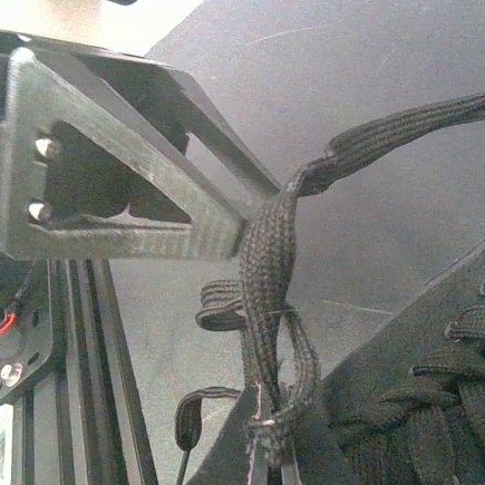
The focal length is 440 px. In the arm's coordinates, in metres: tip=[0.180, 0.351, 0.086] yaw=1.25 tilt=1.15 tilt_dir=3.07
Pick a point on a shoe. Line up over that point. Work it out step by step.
Shoe: at (474, 411)
Spot straight below the gripper: (387, 471)
Offset right in the image ≈ 0.037 m
Offset up in the image ≈ 0.002 m
Image right, in the arm's axes = (cos(yaw), sin(yaw)) = (cos(1.25), sin(1.25)) = (0.315, 0.949)
Image up, in the arm's axes = (-sin(yaw), cos(yaw)) = (-0.949, 0.315)
Move = offset right × image right + offset up × image up = 0.037 × (0.315, 0.949) + 0.002 × (-0.949, 0.315) = (0.010, 0.036) m
Target = tip + move = (0.180, 0.351) + (0.010, 0.036) = (0.190, 0.387) m
Length of the move = √(0.010² + 0.036²) = 0.037 m
Lined up before moving (within 0.02 m)? 0.037 ≥ 0.02, so no
